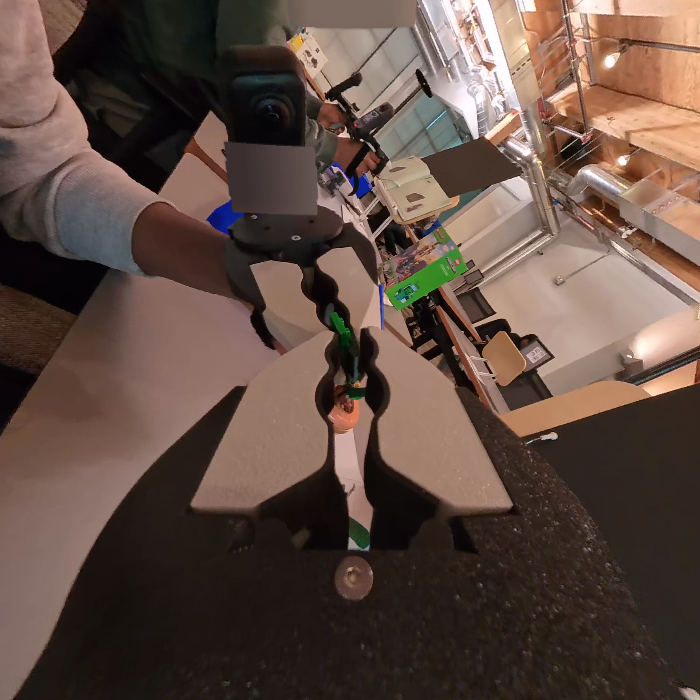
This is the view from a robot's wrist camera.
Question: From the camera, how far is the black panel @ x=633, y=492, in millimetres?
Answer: Close to 375 mm.

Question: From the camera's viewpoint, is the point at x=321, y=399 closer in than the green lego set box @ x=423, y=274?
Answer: yes

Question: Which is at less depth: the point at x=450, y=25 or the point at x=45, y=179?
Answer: That would be the point at x=45, y=179.

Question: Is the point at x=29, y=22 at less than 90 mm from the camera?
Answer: no

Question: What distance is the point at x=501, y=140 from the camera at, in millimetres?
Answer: The depth is 4920 mm.

